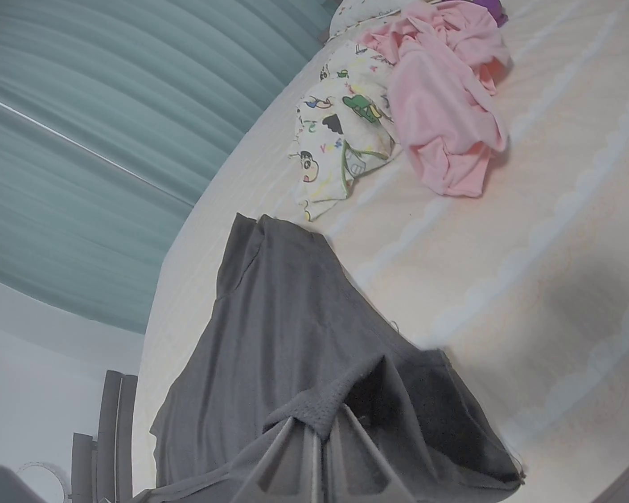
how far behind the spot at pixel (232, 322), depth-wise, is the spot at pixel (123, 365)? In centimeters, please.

around 138.6 cm

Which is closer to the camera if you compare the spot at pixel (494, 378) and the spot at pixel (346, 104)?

the spot at pixel (494, 378)

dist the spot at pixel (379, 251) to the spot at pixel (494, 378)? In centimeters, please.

around 13.0 cm

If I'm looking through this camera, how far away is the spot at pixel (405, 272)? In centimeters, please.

around 16.9 cm

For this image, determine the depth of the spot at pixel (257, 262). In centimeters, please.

around 32.5 cm

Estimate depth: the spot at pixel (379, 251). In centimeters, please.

around 19.7 cm

